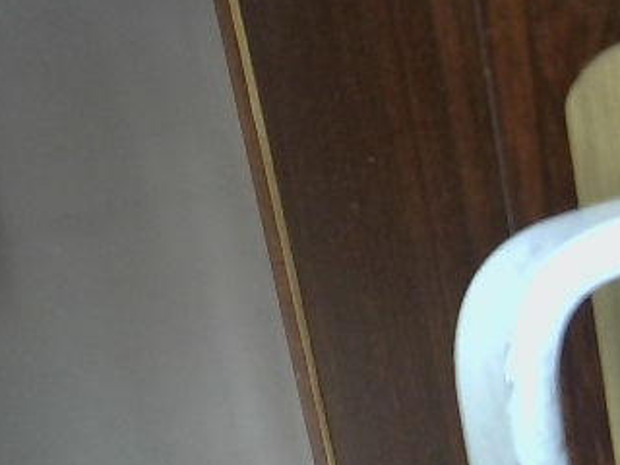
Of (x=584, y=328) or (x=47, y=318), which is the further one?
(x=47, y=318)

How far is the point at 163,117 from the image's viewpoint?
0.25m

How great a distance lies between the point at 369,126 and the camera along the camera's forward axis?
0.646 ft

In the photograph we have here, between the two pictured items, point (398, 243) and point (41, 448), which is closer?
point (398, 243)

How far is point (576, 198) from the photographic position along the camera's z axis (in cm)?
14.4

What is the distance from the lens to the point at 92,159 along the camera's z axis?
24.3cm

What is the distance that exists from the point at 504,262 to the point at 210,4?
0.16 metres

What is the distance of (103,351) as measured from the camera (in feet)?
0.81

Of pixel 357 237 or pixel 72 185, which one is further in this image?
pixel 72 185

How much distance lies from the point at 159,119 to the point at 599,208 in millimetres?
152

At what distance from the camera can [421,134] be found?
0.18 meters

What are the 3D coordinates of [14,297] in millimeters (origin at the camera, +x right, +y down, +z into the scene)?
(-79, 17, 235)

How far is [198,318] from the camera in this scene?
10.12 inches

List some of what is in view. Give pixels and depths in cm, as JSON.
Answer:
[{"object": "drawer", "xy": [433, 146], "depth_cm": 17.7}, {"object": "white handle", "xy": [520, 438], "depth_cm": 11.4}]

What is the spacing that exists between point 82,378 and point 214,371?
0.04 metres

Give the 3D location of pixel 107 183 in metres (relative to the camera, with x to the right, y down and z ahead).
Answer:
(-0.055, -0.014, 0.245)

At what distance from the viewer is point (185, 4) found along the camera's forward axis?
0.25 metres

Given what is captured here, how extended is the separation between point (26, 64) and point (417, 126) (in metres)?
0.11
